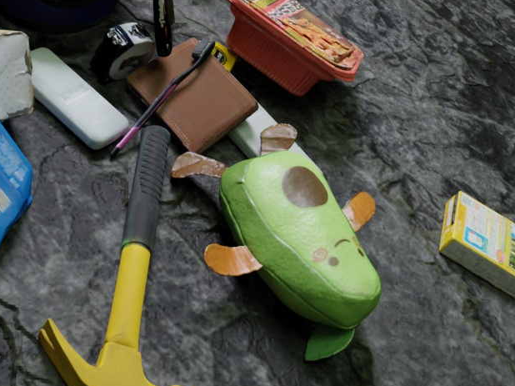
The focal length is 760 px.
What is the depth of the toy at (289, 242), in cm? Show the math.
Edges: (175, 158), (354, 332)
Real span ≈ 24.4 cm
Apparent span = sqrt((354 - 175)^2 + (332 - 158)^2) = 250 px
Depth = focal length * real span / apparent span = 760 * 24.4 / 250 = 74.2 cm
